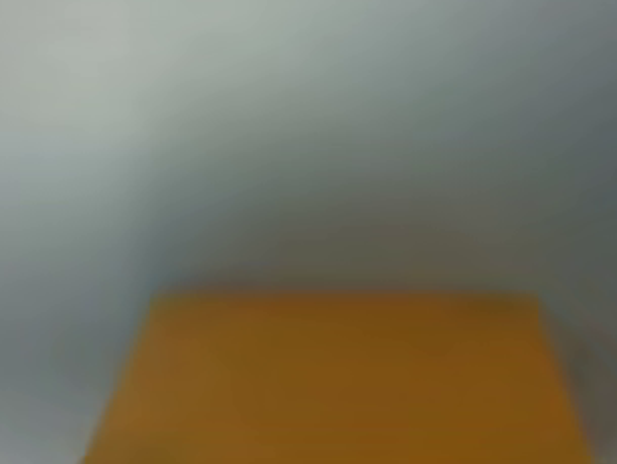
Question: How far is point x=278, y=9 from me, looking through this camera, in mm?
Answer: 119 millimeters

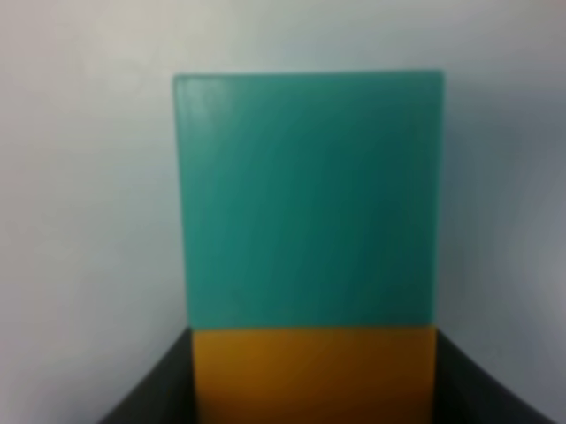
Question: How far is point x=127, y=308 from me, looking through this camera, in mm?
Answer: 124 millimeters

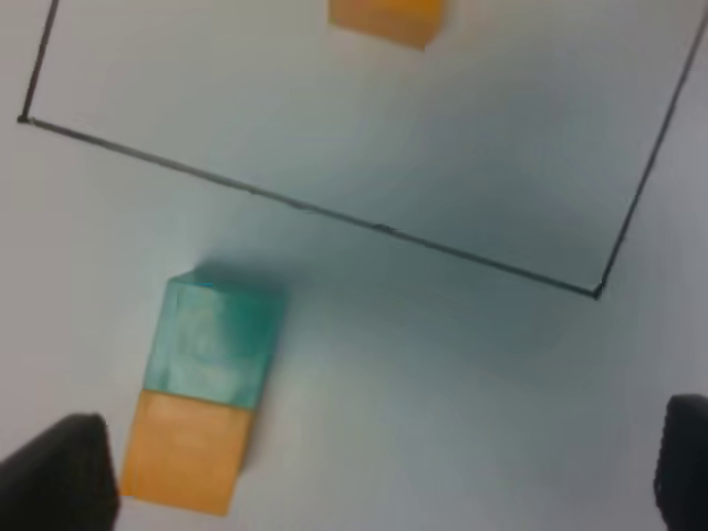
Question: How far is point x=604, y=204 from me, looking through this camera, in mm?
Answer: 276 millimeters

